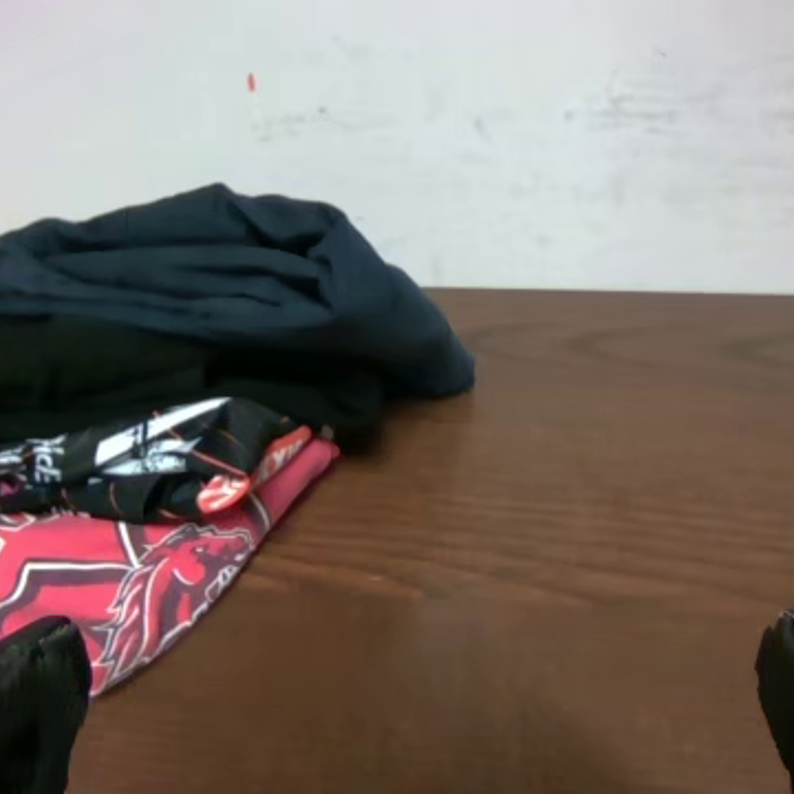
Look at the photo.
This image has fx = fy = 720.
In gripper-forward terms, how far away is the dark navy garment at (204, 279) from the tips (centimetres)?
It's 26.5 centimetres.
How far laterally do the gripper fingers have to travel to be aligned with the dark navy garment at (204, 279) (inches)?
Something like 4.2 inches to the left.
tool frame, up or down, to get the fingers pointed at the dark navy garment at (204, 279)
Shift down.
